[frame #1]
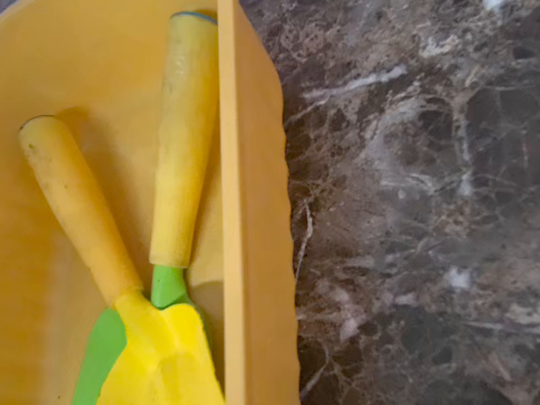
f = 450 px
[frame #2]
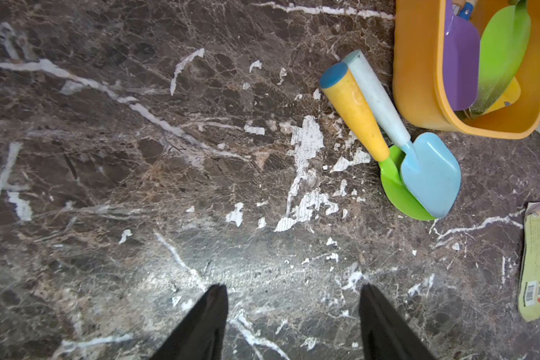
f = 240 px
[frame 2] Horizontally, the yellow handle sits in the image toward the right.
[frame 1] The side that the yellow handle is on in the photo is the left.
